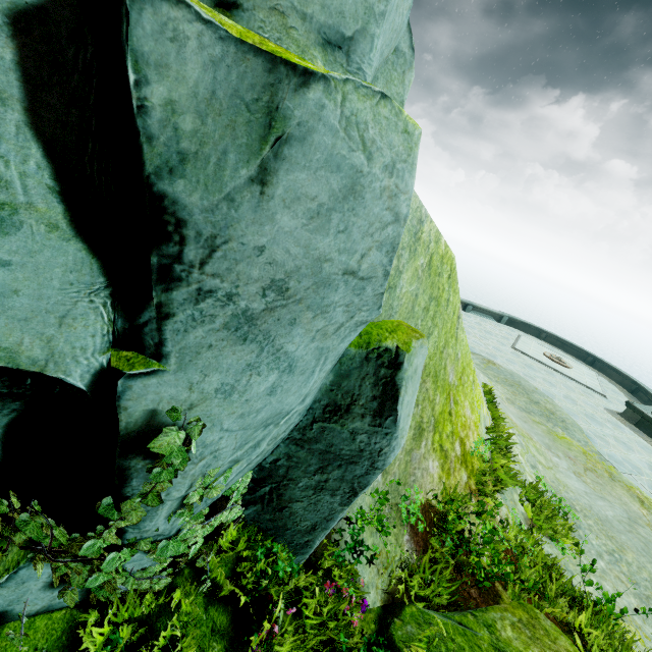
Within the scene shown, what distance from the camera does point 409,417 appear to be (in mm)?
3512

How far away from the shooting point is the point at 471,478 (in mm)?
5859

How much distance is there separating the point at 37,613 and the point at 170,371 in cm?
248

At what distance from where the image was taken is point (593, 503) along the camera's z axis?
8.46m

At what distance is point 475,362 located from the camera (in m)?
15.8

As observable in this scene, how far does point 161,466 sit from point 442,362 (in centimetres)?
460

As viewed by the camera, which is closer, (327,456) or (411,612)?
(327,456)

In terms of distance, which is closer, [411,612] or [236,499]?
[236,499]

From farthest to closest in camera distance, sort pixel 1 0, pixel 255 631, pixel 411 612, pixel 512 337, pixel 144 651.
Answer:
pixel 512 337
pixel 411 612
pixel 255 631
pixel 144 651
pixel 1 0

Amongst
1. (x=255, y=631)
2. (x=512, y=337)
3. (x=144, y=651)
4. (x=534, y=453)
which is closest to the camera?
(x=144, y=651)

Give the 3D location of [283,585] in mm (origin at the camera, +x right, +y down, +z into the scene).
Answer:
(-421, 2580, 3244)

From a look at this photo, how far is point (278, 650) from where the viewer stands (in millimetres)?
2762

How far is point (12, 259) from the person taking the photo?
162 cm

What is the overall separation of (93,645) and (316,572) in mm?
2212

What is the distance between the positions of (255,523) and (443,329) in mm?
4002

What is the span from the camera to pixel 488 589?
4617 mm

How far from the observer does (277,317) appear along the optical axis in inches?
86.4

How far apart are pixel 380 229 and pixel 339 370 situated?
56.1 inches

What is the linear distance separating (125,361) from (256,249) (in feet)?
3.35

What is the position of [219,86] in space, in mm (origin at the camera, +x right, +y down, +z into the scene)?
(-519, -1169, 1588)

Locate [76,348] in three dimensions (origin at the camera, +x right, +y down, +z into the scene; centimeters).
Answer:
(-141, 13, 184)

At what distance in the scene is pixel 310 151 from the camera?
5.74 feet

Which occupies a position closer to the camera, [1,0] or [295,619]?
[1,0]
